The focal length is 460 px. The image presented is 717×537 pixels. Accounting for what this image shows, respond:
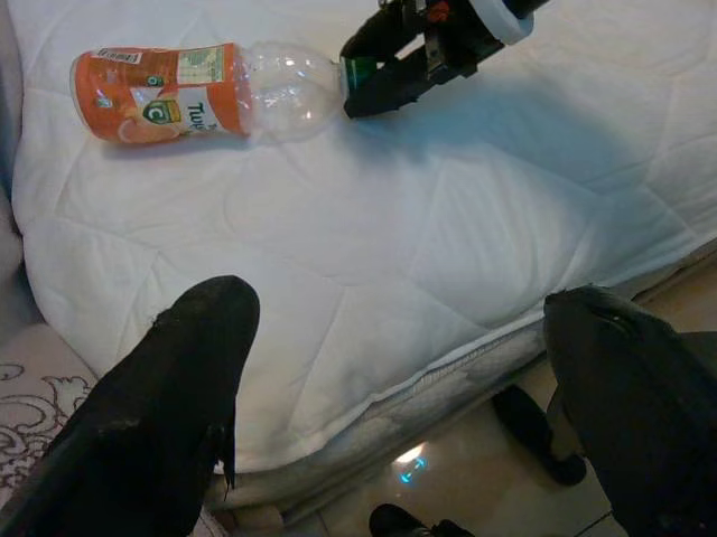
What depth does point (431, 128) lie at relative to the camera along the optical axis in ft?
1.01

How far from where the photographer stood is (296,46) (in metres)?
0.32

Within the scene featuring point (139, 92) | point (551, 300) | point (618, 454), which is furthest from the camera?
point (139, 92)

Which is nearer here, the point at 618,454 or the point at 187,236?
the point at 618,454

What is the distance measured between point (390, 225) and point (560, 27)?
199mm

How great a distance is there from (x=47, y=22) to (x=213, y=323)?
39.2cm

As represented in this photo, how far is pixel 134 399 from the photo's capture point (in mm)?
60

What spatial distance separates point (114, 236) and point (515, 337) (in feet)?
0.93

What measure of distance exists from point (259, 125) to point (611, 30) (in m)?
0.26

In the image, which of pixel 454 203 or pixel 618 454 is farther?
pixel 454 203

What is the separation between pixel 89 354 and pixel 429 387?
0.22 m

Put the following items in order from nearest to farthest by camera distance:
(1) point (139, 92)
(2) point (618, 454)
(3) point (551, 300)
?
1. (2) point (618, 454)
2. (3) point (551, 300)
3. (1) point (139, 92)

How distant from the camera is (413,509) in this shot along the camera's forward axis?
2.487 ft

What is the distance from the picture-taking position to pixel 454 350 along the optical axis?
0.31 meters

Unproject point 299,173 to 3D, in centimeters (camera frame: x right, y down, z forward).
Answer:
(-3.9, -6.1, 29.2)

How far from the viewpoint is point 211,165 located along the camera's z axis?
11.53 inches

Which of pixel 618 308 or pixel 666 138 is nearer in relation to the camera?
pixel 618 308

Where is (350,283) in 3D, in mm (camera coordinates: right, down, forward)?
(-7, 9, 277)

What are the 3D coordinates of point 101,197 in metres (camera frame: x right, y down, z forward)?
(-0.164, -0.045, 0.288)

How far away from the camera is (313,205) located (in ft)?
0.94

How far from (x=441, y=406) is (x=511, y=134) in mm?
215

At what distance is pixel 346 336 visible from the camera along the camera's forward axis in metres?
0.27

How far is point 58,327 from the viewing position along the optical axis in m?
0.27
